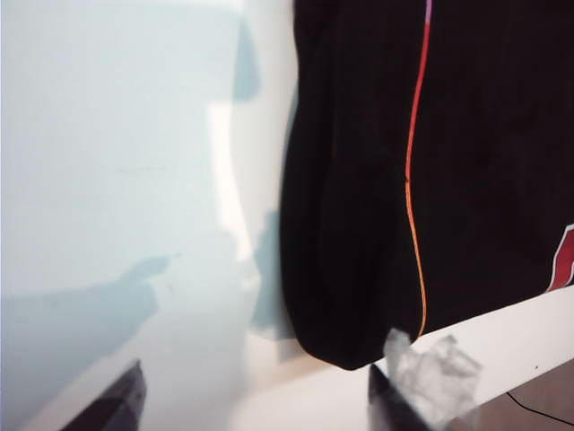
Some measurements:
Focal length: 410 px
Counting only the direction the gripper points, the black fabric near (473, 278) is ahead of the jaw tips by 4.7 inches.
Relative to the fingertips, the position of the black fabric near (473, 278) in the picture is higher.
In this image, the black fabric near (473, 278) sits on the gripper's right.
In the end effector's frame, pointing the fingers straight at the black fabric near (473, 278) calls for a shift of 4.2 inches to the right and 2.4 inches down.
